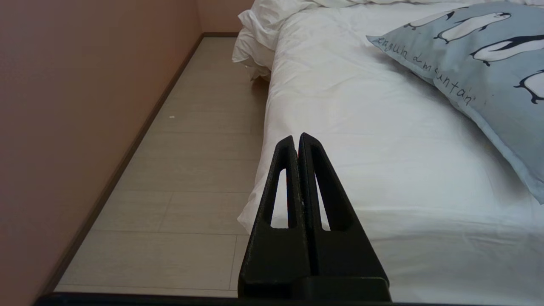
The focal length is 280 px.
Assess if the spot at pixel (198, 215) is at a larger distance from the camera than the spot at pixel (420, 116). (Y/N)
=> Y
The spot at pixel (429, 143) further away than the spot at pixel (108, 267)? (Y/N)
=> N
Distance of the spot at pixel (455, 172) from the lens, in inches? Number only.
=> 17.9
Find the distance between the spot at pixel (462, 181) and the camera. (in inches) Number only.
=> 17.5
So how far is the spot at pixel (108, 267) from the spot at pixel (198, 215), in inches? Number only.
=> 13.8
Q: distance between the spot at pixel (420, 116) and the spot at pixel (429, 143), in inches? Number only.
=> 3.3
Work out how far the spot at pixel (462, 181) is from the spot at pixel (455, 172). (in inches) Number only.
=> 0.7
